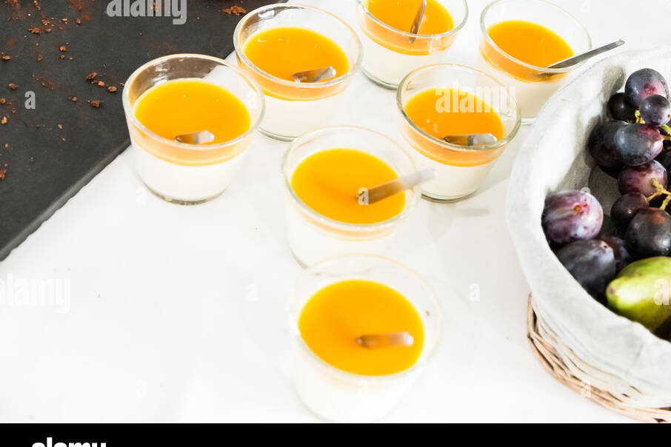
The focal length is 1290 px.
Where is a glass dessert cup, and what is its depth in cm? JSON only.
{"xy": [343, 383], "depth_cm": 67.6}
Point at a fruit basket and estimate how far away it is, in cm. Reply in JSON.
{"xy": [626, 342], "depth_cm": 66.8}
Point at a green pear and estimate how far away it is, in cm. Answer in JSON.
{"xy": [655, 293], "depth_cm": 70.3}
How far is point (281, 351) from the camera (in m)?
0.744
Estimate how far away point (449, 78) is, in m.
0.850
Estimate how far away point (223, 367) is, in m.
0.733
